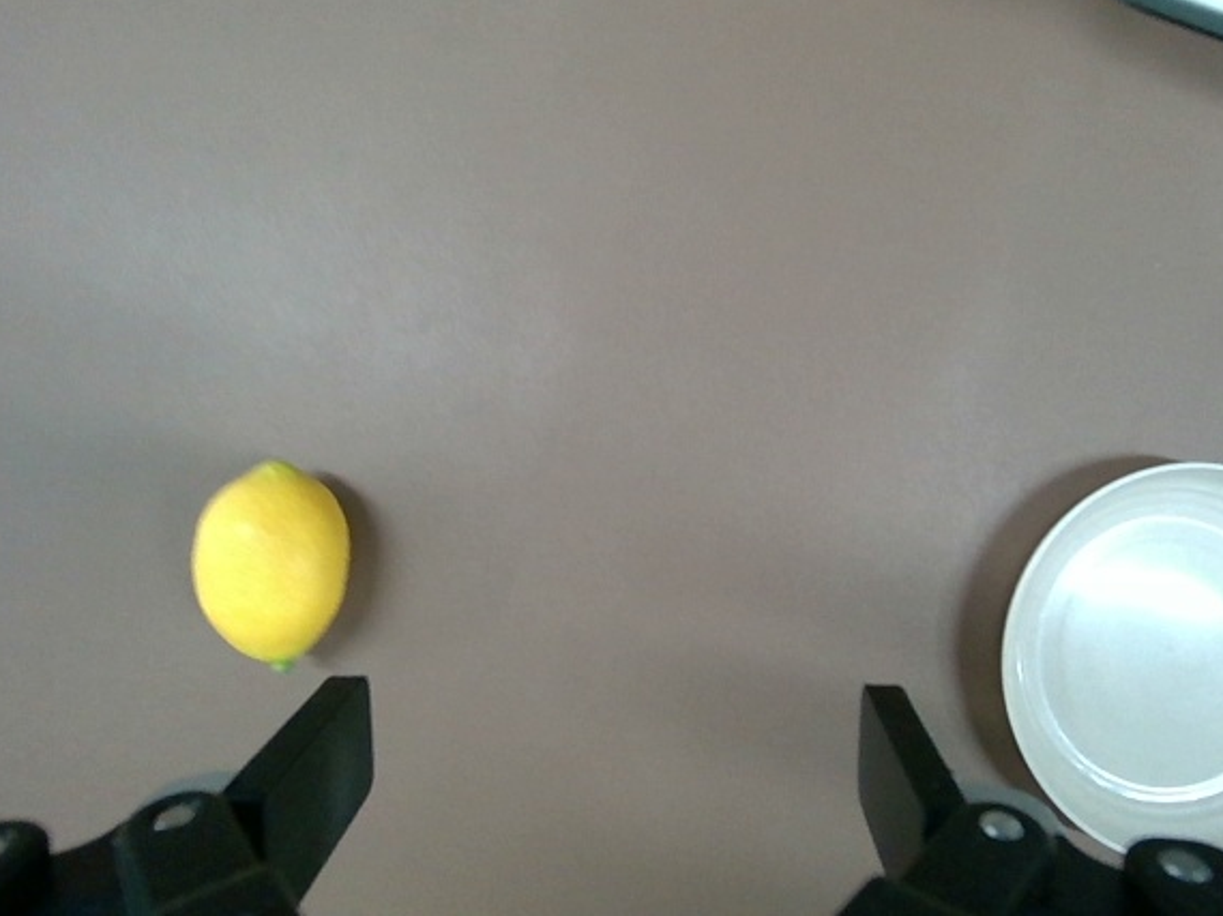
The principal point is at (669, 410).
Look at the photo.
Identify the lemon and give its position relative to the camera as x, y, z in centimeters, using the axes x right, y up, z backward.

(-17.3, -6.1, -35.7)

